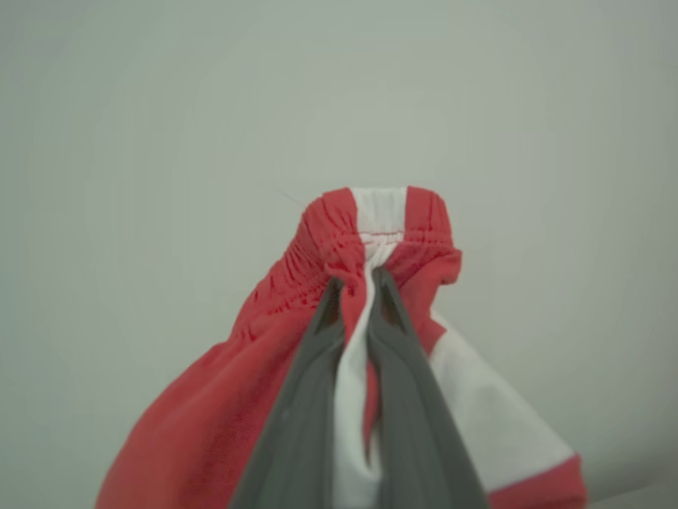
3D distance between the spot at pixel 23,424 and the spot at pixel 56,133 (m): 0.284
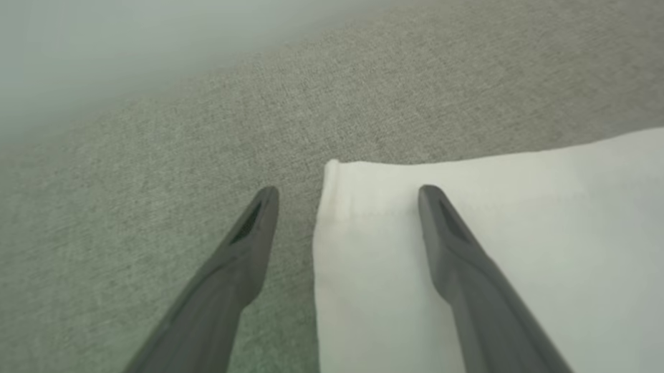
3D distance between the spot at pixel 36,53 and the spot at pixel 546,90 (m): 0.314
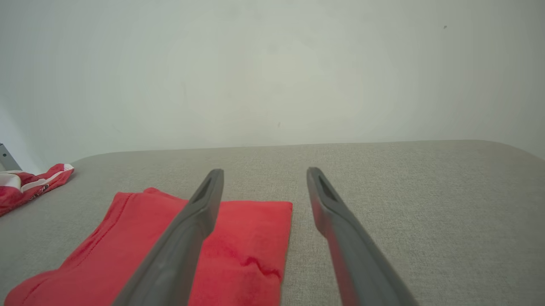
3D distance between the spot at pixel 233,29 and the spot at pixel 145,245 (m): 0.512
